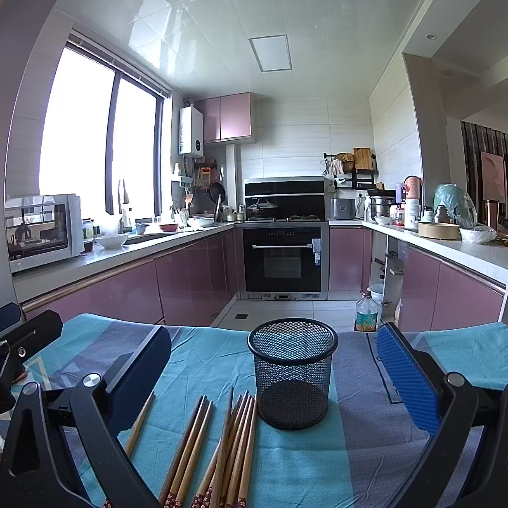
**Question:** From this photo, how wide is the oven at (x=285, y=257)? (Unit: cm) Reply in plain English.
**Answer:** Measured across, the oven at (x=285, y=257) comes to 80 centimetres.

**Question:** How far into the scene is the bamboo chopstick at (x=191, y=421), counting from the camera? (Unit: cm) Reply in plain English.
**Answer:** Measured from the camera, the bamboo chopstick at (x=191, y=421) is 22 centimetres away.

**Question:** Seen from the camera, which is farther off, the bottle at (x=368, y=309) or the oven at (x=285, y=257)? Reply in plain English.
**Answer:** Between the bottle at (x=368, y=309) and the oven at (x=285, y=257), the greater distance from the camera belongs to the oven.

